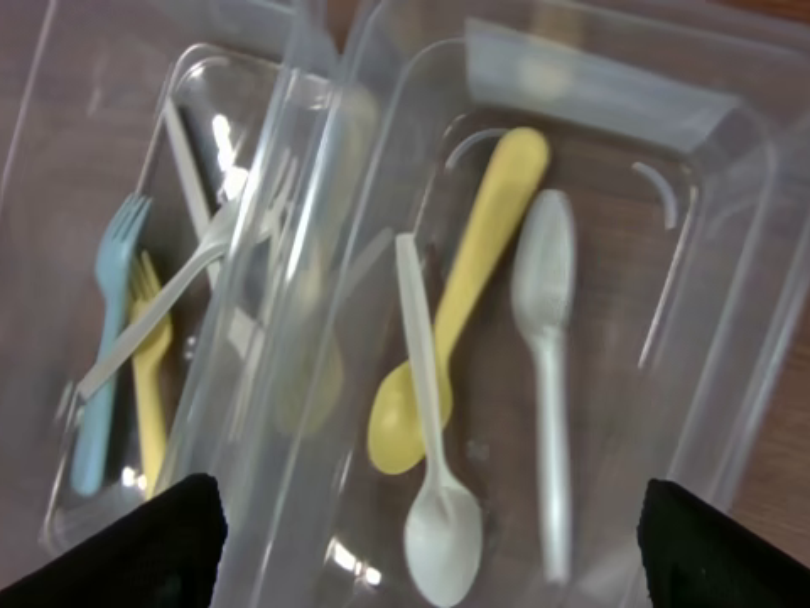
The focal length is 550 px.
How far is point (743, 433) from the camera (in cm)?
23.0
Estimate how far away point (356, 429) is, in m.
0.262
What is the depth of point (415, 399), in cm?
23.8
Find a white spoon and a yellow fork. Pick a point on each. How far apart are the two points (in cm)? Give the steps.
White spoon: pixel (542, 284), depth ~ 23.1 cm
Yellow fork: pixel (144, 286), depth ~ 27.0 cm
Offset in the image plane ~ 18.9 cm
Depth offset = 27.0 - 23.1 = 3.9 cm
Straight-line distance = sqrt(offset in the image plane**2 + depth offset**2) = sqrt(18.9**2 + 3.9**2) = 19.3 cm
